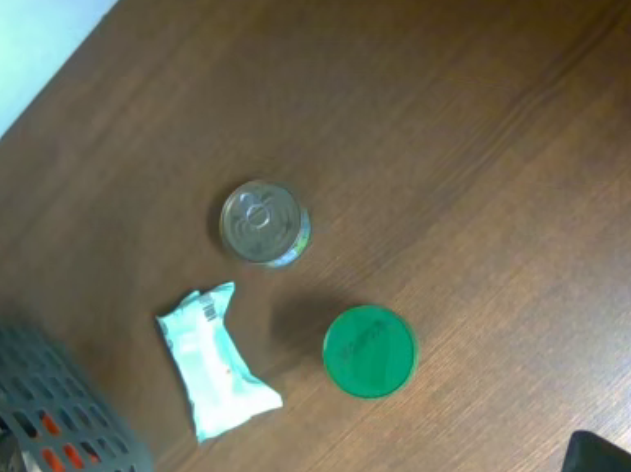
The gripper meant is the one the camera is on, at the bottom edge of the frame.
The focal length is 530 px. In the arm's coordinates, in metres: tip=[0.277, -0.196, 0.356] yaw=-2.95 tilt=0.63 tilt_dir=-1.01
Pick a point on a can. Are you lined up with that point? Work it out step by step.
Can: pixel (265, 224)
Going straight down, the gripper lands at: (402, 377)
Error right in the image ≈ -0.117 m
Error up in the image ≈ 0.126 m
Image right, in the arm's axes = (cos(yaw), sin(yaw)) = (cos(-2.95), sin(-2.95)) = (-0.982, -0.190)
Image up, in the arm's axes = (-sin(yaw), cos(yaw)) = (0.190, -0.982)
Move = error right · image right + error up · image up = -0.117 · (-0.982, -0.190) + 0.126 · (0.190, -0.982) = (0.139, -0.102) m
Goal = tip + move = (0.277, -0.196) + (0.139, -0.102) = (0.416, -0.298) m
Distance to move = √(0.139² + (-0.102)²) = 0.172 m
Lined up (within 0.02 m)? 0.172 ≥ 0.02, so no
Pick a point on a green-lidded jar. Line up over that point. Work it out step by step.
Green-lidded jar: pixel (371, 338)
Going straight down, the gripper lands at: (402, 377)
Error right in the image ≈ -0.020 m
Error up in the image ≈ 0.026 m
Image right, in the arm's axes = (cos(yaw), sin(yaw)) = (cos(-2.95), sin(-2.95)) = (-0.982, -0.190)
Image up, in the arm's axes = (-sin(yaw), cos(yaw)) = (0.190, -0.982)
Move = error right · image right + error up · image up = -0.020 · (-0.982, -0.190) + 0.026 · (0.190, -0.982) = (0.025, -0.022) m
Goal = tip + move = (0.277, -0.196) + (0.025, -0.022) = (0.302, -0.218) m
Distance to move = √(0.025² + (-0.022)²) = 0.033 m
Lined up before the move (within 0.02 m)? 0.033 ≥ 0.02, so no
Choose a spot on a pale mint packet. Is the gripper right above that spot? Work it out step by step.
Pale mint packet: pixel (229, 396)
Going straight down, the gripper lands at: (402, 377)
Error right in the image ≈ -0.149 m
Error up in the image ≈ -0.021 m
Image right, in the arm's axes = (cos(yaw), sin(yaw)) = (cos(-2.95), sin(-2.95)) = (-0.982, -0.190)
Image up, in the arm's axes = (-sin(yaw), cos(yaw)) = (0.190, -0.982)
Move = error right · image right + error up · image up = -0.149 · (-0.982, -0.190) + (-0.021) · (0.190, -0.982) = (0.142, 0.049) m
Goal = tip + move = (0.277, -0.196) + (0.142, 0.049) = (0.419, -0.147) m
Distance to move = √(0.142² + 0.049²) = 0.150 m
Lined up (within 0.02 m)? 0.150 ≥ 0.02, so no
